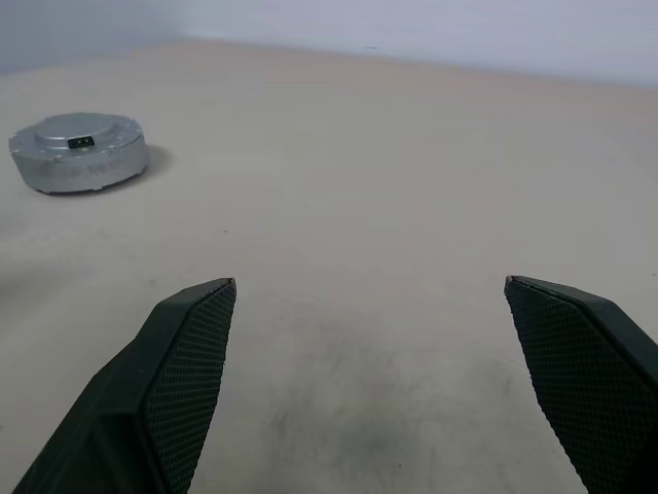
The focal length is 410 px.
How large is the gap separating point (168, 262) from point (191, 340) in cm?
15.3

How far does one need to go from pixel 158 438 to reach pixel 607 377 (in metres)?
0.073

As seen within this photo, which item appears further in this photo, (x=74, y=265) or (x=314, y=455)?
(x=74, y=265)

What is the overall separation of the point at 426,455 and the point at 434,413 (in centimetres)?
1.6

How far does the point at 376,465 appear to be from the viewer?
0.130 metres

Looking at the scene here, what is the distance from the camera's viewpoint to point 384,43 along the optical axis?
2.114ft

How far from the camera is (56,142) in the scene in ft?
0.861

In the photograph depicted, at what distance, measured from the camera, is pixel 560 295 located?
82 millimetres

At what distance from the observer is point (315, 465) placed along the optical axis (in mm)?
131

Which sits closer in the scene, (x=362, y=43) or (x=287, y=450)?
(x=287, y=450)

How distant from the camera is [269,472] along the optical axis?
0.129 metres

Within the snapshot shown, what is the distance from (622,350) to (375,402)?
9.8 centimetres

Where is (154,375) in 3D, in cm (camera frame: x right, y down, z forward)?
(-2.6, 2.0, 6.2)

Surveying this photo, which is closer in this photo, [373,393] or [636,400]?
[636,400]

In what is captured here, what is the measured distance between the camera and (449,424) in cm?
14.0

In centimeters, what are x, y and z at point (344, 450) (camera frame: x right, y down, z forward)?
(0.7, 6.8, 13.5)

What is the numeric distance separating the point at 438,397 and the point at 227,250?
13.3cm

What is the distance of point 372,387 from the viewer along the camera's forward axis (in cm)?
15.4

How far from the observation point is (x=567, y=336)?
0.078 metres

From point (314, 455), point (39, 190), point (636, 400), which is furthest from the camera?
point (39, 190)

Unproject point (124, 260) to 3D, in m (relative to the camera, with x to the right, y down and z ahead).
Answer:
(-0.107, 0.008, 0.218)

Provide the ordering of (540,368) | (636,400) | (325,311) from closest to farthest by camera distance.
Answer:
(636,400), (540,368), (325,311)

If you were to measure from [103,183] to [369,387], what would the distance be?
0.742ft
